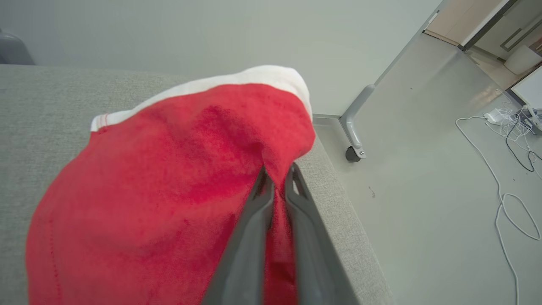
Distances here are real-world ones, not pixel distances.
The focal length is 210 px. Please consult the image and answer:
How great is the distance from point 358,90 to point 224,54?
1.763ft

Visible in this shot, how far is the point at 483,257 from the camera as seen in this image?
74.2cm

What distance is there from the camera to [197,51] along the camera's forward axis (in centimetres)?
51.8

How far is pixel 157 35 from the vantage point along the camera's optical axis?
0.461m

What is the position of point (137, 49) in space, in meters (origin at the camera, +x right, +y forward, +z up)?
(-0.306, 0.473, 0.237)

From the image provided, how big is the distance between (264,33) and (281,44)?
61 mm

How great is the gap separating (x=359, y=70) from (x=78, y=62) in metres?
0.796

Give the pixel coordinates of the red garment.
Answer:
(169, 169)

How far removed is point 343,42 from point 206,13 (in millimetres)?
393

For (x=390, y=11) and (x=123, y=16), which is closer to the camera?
(x=123, y=16)

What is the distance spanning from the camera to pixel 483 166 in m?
1.123

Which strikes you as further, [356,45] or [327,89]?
[327,89]

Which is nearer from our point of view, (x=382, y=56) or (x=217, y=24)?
(x=217, y=24)

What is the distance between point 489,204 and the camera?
934mm

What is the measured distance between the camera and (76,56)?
445 mm

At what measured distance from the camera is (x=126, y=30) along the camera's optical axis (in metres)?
0.434

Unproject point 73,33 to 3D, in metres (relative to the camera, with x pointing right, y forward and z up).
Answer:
(-0.404, 0.409, 0.245)

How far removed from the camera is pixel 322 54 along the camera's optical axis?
626 millimetres
